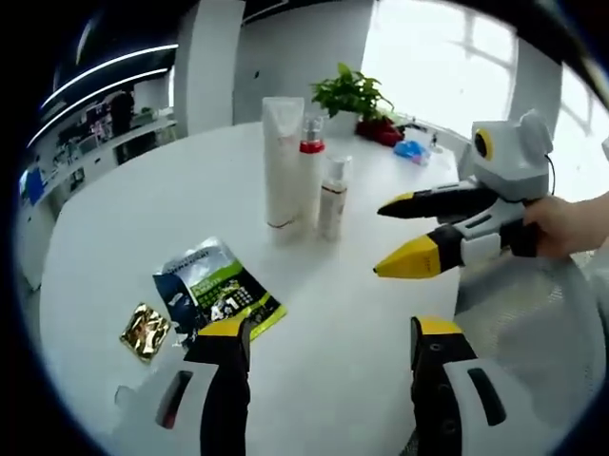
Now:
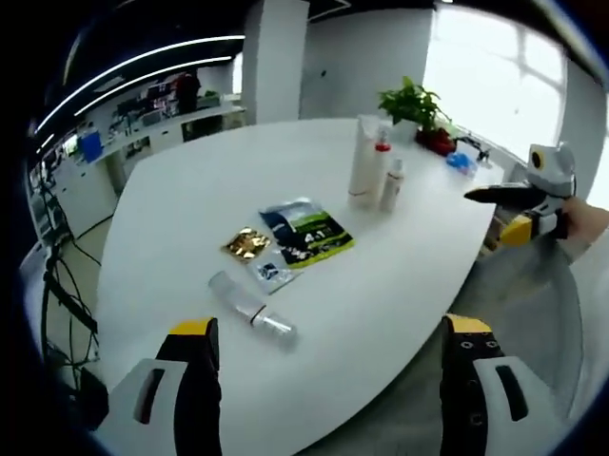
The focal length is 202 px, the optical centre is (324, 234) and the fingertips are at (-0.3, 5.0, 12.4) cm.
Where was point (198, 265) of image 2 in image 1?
[97, 368]
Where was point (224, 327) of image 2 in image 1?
out of view
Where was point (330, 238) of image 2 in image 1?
[247, 310]
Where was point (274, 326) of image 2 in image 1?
out of view
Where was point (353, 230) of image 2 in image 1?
[280, 286]
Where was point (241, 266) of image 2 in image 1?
[142, 368]
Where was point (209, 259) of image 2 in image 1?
[109, 357]
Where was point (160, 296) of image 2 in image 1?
out of view
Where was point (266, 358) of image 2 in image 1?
out of view
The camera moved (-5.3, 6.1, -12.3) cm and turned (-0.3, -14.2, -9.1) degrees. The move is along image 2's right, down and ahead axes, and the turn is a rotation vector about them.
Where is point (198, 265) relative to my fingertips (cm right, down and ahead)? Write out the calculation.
Same point in image 1: (97, 368)
Lens distortion: too large to triangulate
Depth by eye ≈ 26.1 cm
Right of the camera ≈ -19.2 cm
Down from the camera ≈ 4.8 cm
Offset = (right, down, depth) − fingertips = (-19.2, 4.8, 26.1) − (-0.3, 5.0, 12.4) = (-18.9, -0.2, 13.7) cm
Is that point where the fingertips would close? no
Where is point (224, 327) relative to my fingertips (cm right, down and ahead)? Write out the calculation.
Same point in image 1: out of view, so can't triangulate
Depth by eye ≈ 20.0 cm
Right of the camera ≈ -11.9 cm
Down from the camera ≈ 11.1 cm
Offset = (right, down, depth) − fingertips = (-11.9, 11.1, 20.0) − (-0.3, 5.0, 12.4) = (-11.6, 6.1, 7.6) cm
Is that point where the fingertips would close? no
